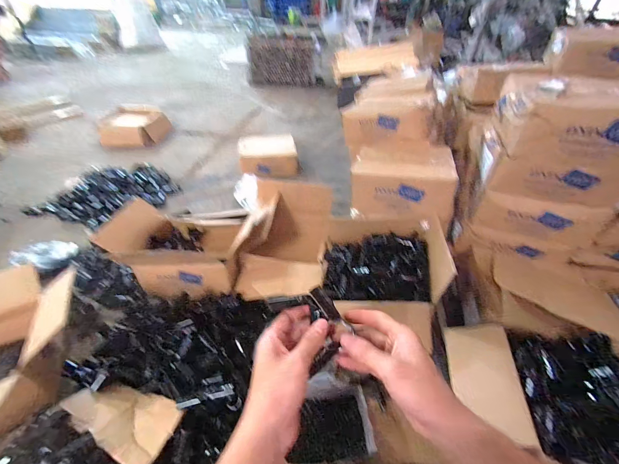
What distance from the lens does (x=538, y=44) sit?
6.780ft

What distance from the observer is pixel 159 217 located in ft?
3.41

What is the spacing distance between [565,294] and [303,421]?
0.89 m

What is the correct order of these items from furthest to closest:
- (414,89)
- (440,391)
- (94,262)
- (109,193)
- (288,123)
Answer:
(288,123) → (109,193) → (414,89) → (94,262) → (440,391)

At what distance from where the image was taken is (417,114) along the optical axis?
1.04 m

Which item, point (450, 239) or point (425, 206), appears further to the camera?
point (450, 239)

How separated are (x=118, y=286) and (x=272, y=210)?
61.3 centimetres

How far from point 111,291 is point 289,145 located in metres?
1.17

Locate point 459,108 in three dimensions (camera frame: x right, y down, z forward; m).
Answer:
(0.787, -0.647, 1.505)

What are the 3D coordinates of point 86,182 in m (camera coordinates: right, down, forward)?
(-1.157, -0.258, 1.493)

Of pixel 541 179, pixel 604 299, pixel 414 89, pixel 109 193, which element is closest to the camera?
pixel 541 179

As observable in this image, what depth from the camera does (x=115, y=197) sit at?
4.654 ft

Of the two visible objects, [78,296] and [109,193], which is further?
[109,193]

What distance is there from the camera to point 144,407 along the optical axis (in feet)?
2.21

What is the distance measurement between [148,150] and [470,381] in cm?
234.2

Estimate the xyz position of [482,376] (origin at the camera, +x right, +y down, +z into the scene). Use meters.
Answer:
(0.380, 0.316, 0.629)

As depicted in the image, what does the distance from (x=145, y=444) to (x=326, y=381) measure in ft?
1.35

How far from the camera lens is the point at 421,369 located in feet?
0.95

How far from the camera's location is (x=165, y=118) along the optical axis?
211.2 cm

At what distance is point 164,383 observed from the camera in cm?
68.1

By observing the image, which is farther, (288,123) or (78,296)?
(288,123)

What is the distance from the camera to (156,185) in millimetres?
1552

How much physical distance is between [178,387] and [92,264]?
0.72 m
